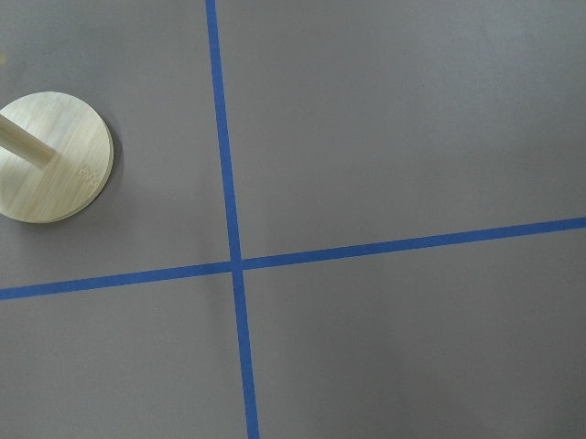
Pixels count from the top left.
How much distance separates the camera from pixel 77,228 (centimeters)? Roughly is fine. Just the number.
40

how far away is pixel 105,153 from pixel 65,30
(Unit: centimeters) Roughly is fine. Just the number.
15

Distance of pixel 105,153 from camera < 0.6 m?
yes

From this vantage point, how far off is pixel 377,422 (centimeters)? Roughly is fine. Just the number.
37

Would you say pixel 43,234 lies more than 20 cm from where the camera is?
yes

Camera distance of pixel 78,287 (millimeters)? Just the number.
386

